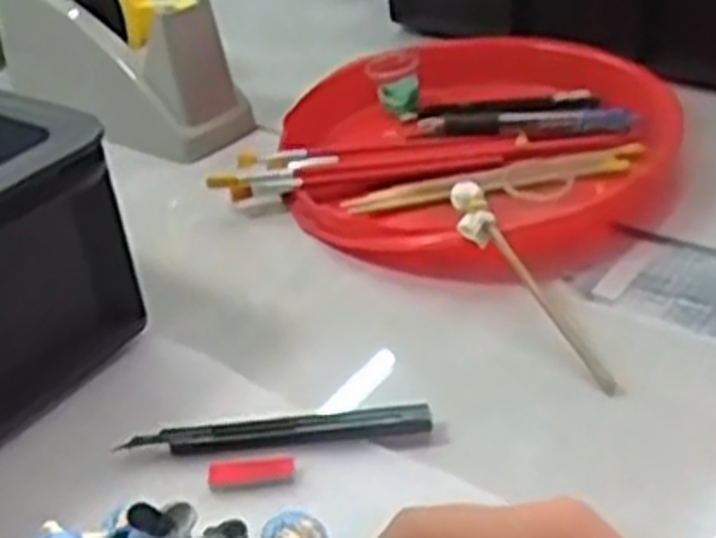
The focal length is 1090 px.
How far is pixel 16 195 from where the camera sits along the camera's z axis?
498 mm

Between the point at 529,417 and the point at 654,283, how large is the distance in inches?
4.91

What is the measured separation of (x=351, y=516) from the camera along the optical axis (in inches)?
17.64

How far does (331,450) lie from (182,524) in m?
0.091

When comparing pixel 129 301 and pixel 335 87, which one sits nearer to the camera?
pixel 129 301

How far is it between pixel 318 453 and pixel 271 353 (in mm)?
96

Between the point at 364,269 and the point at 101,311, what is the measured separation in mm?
146

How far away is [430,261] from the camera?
1.965ft

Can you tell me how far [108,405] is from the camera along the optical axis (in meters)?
0.533

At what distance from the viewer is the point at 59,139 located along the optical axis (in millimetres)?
511

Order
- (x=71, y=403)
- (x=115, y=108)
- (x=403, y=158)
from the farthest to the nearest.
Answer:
(x=115, y=108) > (x=403, y=158) > (x=71, y=403)

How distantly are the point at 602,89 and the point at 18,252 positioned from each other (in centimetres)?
42.8

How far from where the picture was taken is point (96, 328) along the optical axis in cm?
57.0

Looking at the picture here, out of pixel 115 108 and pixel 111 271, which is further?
pixel 115 108

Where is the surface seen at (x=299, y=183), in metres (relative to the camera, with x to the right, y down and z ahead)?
(-0.036, -0.053, 0.674)

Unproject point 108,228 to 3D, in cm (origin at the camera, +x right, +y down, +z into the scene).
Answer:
(-12.5, -2.0, 54.9)

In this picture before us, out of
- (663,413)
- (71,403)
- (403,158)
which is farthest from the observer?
(403,158)

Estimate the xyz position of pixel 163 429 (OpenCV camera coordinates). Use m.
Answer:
(-0.089, 0.074, 0.502)

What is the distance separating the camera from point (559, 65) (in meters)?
0.767

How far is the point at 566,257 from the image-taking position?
0.606m

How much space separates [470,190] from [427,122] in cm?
14.7

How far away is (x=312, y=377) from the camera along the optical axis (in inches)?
21.36

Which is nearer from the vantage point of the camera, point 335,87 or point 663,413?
point 663,413
